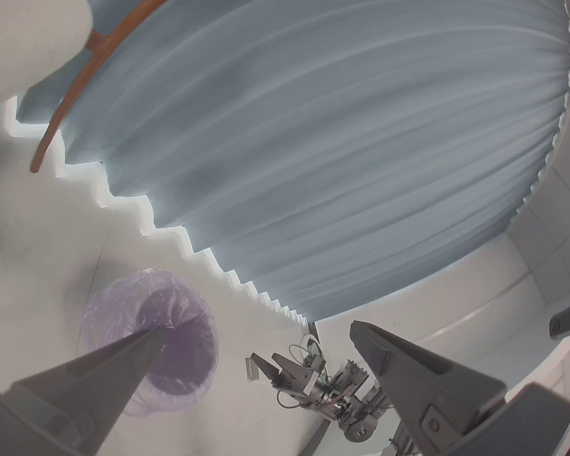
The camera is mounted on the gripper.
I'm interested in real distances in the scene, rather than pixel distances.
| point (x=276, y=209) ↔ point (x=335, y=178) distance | 25.9 cm |
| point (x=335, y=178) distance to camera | 73.8 cm |
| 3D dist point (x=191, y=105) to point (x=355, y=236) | 89.3 cm |
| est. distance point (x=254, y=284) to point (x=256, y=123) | 94.6 cm |
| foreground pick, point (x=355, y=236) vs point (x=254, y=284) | Point (x=355, y=236) |
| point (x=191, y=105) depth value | 41.3 cm |
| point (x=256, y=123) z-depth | 51.9 cm |
